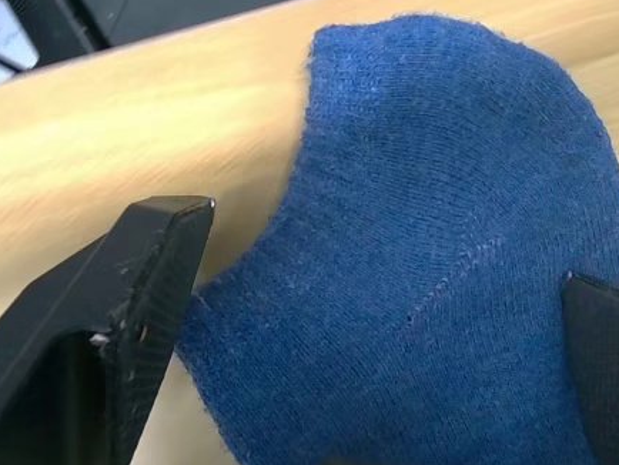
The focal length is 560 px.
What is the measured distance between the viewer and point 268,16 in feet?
0.423

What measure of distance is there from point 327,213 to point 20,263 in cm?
6.3

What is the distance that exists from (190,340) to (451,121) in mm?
65

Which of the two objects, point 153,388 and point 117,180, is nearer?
point 153,388

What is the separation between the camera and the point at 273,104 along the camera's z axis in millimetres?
119

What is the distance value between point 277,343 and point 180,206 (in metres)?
0.030

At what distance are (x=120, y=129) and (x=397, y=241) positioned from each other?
6.5 cm

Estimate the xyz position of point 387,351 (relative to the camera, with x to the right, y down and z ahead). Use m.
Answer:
(0.014, 0.021, 0.098)

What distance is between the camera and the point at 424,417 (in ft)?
0.322

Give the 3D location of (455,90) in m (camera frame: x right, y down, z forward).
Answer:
(0.029, -0.028, 0.111)

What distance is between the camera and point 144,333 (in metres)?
0.071

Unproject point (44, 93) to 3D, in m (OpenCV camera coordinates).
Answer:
(-0.058, -0.031, 0.128)

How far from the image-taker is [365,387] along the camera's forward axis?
9.8 cm

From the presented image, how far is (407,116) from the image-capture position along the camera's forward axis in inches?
4.27

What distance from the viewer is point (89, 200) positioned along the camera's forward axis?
0.120 m

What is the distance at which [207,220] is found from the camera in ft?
0.302

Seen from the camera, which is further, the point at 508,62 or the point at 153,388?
the point at 508,62

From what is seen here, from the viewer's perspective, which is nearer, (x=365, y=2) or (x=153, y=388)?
(x=153, y=388)

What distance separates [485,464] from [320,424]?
0.030 meters

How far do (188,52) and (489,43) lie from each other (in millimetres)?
66

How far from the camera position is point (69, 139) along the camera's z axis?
4.91 inches
